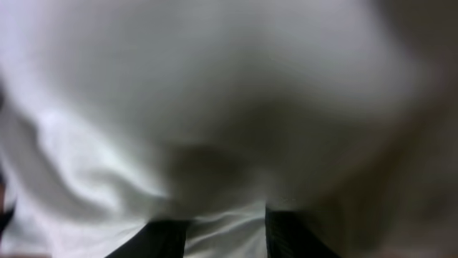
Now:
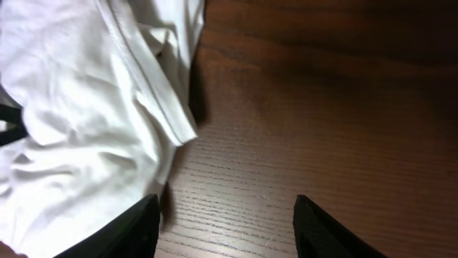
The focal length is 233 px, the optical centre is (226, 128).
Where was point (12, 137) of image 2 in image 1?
moved
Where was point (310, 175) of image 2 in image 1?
out of view
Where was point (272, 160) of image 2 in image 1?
out of view
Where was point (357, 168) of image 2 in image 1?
out of view
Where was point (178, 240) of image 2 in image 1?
out of view
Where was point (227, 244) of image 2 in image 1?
out of view
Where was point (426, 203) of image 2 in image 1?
out of view
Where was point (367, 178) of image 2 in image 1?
out of view
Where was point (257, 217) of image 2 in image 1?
out of view
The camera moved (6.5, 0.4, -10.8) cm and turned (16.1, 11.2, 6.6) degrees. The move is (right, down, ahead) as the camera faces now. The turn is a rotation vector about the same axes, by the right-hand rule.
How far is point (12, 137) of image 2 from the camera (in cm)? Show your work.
In image 1: it moved, so can't triangulate
Estimated depth ≈ 17.7 cm
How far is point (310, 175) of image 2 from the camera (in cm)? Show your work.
In image 1: out of view, so can't triangulate
Estimated depth ≈ 18.3 cm
